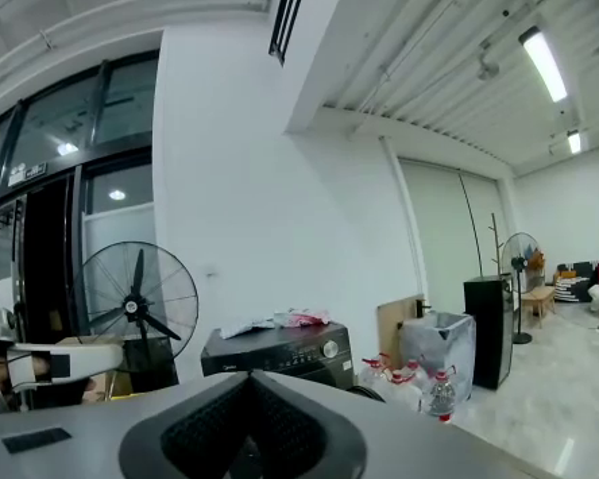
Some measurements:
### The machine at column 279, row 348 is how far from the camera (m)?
0.65

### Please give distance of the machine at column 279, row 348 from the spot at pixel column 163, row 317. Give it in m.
0.80

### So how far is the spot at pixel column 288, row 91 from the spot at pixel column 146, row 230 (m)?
1.68

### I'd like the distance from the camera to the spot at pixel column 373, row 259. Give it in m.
1.77

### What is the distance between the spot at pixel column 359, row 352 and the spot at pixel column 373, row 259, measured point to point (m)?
0.79

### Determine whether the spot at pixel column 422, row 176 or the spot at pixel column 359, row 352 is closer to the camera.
spot at pixel column 359, row 352

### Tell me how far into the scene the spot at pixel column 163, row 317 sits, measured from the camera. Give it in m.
0.96

